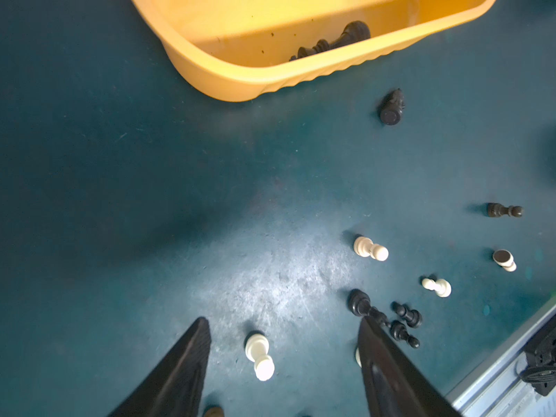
Distance from the fingertips to the dark pawn at (498,210): 28 centimetres.
Along its own axes, the gripper should go toward the yellow storage box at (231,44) by 3 centimetres to the left and 11 centimetres up.
The side-to-side move that centers the gripper on the white pawn at (366,248) is 7 centimetres to the right.
To be level with the yellow storage box, the gripper must still advance 12 centimetres.
From the lens, the white pawn at (366,248) is about 19 centimetres away.
